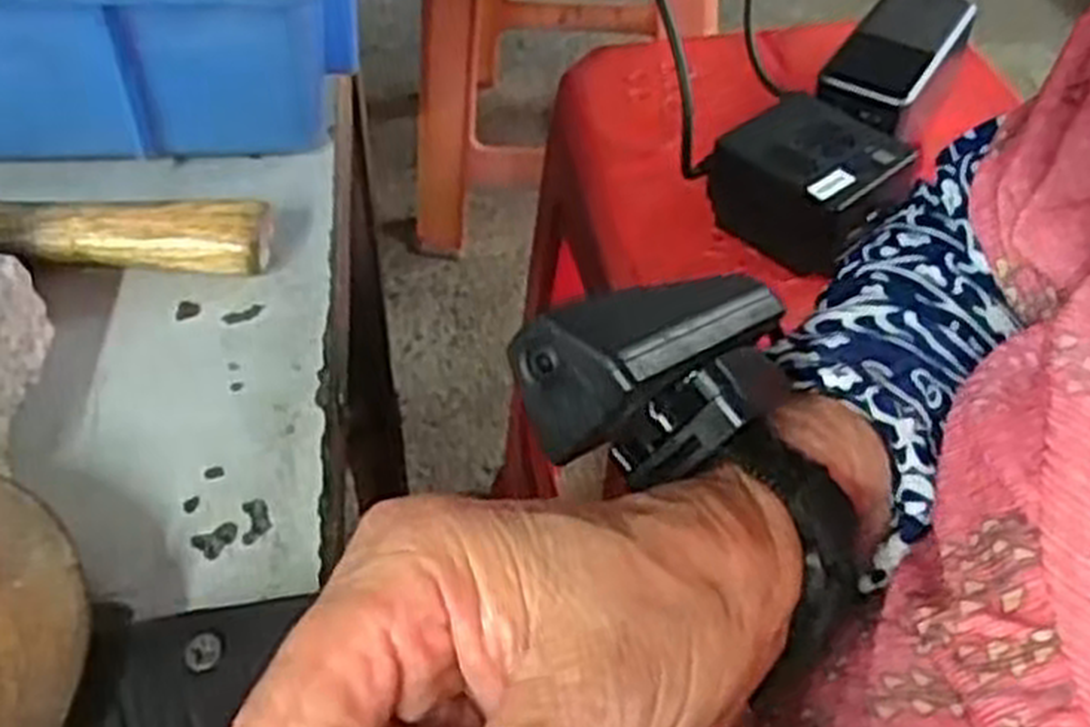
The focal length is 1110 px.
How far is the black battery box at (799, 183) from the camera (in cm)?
57.0
